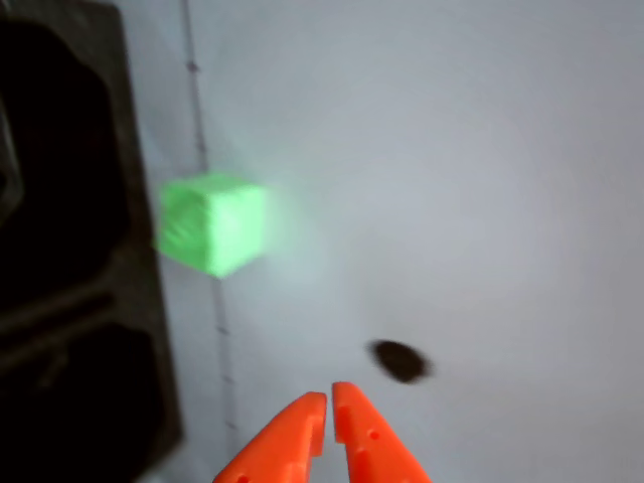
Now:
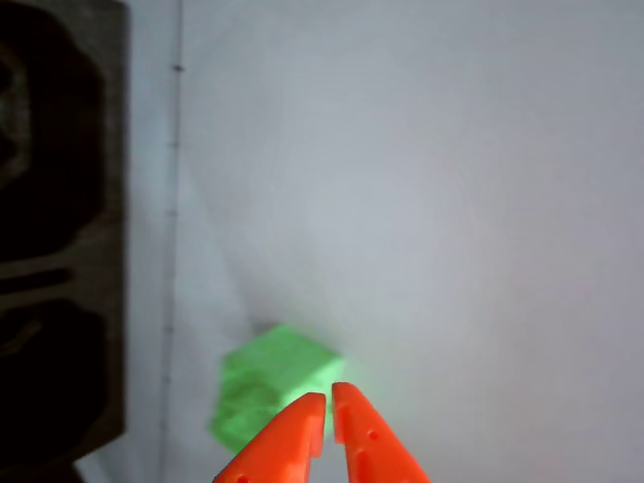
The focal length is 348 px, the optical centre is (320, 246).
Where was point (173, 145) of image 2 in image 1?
[198, 147]
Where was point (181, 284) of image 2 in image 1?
[230, 284]
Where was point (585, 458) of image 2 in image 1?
out of view
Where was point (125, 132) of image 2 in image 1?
[139, 142]
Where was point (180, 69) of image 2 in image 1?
[195, 69]
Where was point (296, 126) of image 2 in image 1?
[342, 105]
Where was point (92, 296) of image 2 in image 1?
[135, 315]
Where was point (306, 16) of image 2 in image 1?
out of view
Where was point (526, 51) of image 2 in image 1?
out of view
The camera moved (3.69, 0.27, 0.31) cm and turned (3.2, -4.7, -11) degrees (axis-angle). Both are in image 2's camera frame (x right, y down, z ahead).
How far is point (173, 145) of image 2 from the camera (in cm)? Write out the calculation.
Same point in image 1: (198, 147)
Lens distortion: small
Without the rotation = (198, 147) rotated by (-3.2, 4.7, 11) degrees = (249, 152)
Disparity in x = 249 - 173 = 76 px
Pixels from centre = 249 - 320 = -71 px
Depth = (focal length * move right - pixels from centre * move ahead) / disparity = (348 * 3.69 - (-71) * 0.31) / 76 = (1284.12 - (-22.01)) / 76 = 1306.13 / 76 = 17.2 cm
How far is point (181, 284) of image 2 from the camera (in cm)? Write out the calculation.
Same point in image 1: (230, 284)
Lens distortion: small
Without the rotation = (230, 284) rotated by (-3.2, 4.7, 11) degrees = (252, 288)
Disparity in x = 252 - 181 = 71 px
Pixels from centre = 252 - 320 = -68 px
Depth = (focal length * move right - pixels from centre * move ahead) / disparity = (348 * 3.69 - (-68) * 0.31) / 71 = (1284.12 - (-21.08)) / 71 = 1305.2 / 71 = 18.4 cm
